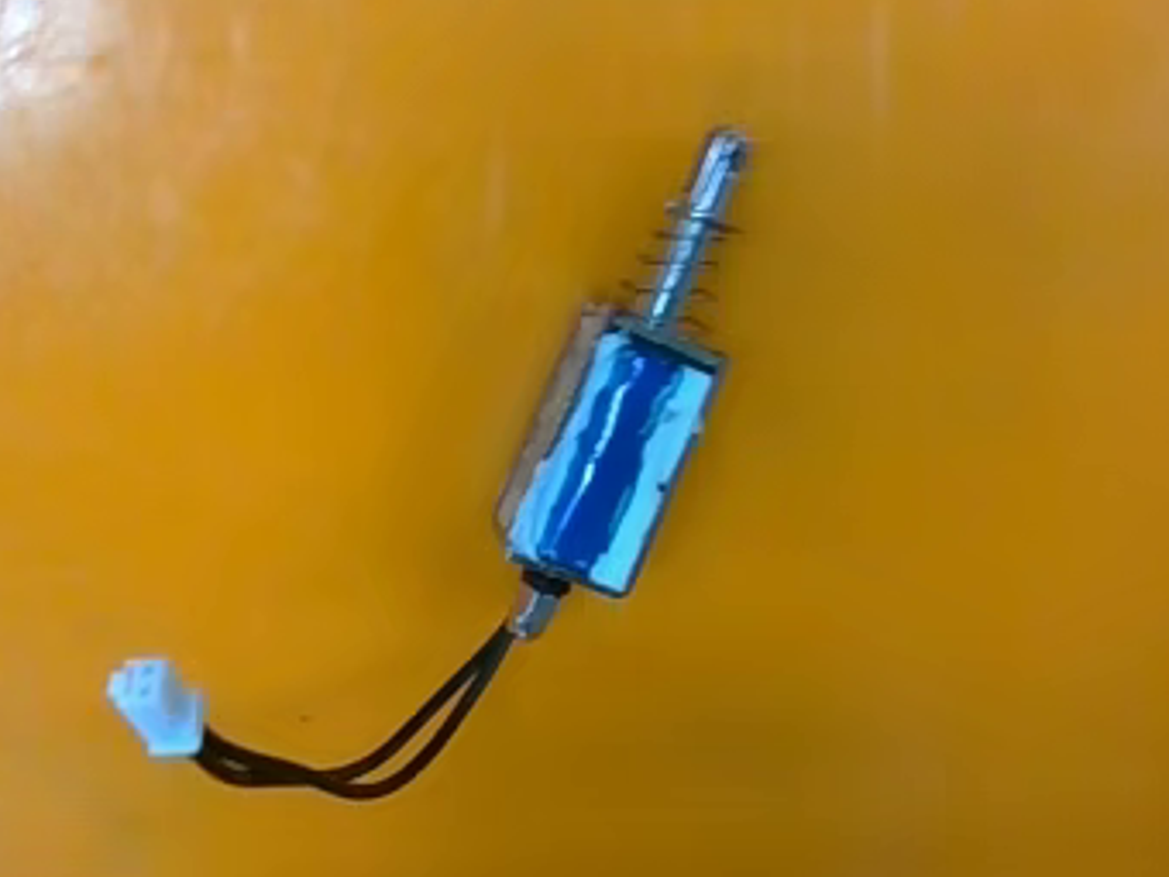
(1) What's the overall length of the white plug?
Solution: Somewhere around 1.4 cm.
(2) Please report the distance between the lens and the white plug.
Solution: About 16.4 cm from the camera.
